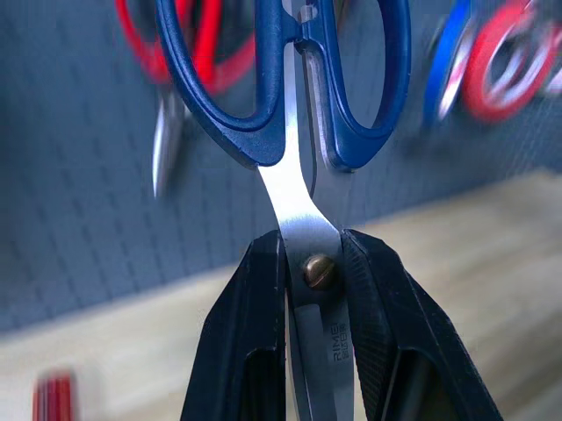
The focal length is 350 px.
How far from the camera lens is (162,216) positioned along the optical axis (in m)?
0.332

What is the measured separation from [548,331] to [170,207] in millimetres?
380

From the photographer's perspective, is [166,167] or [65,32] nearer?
[65,32]

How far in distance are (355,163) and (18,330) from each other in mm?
342

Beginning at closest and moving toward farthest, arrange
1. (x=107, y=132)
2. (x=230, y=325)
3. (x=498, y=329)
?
(x=230, y=325)
(x=107, y=132)
(x=498, y=329)

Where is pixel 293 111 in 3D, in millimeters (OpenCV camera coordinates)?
(4, -28, 94)

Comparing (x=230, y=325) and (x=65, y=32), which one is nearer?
(x=230, y=325)

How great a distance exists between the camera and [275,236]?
0.306 feet

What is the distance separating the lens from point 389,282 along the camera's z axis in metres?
0.072

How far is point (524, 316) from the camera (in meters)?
0.341

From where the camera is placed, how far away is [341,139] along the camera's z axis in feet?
0.322

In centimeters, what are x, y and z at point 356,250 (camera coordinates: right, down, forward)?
(1.9, 0.9, 8.6)

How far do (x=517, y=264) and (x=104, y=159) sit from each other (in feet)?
1.485

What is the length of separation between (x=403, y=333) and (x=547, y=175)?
0.668 metres

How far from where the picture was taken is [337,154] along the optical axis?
9.7 cm

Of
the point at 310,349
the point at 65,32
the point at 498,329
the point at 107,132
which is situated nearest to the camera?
the point at 310,349

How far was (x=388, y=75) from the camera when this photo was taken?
117 millimetres

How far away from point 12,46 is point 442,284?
0.423m

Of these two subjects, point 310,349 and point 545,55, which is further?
point 545,55

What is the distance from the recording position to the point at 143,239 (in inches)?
13.24

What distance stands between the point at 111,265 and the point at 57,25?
0.674 feet

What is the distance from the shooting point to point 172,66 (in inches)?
3.23

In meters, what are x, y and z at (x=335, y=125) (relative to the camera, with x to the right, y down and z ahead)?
(0.015, -0.025, 0.098)
